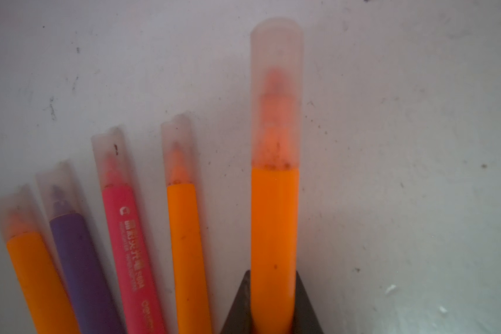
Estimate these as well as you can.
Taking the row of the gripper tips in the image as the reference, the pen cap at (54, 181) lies above it.
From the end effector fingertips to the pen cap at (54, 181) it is 16.7 centimetres.
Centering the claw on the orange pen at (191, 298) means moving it 3.8 centimetres to the left and 1.0 centimetres down.
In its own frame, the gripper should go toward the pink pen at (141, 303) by 6.8 centimetres to the left and 1.8 centimetres down.
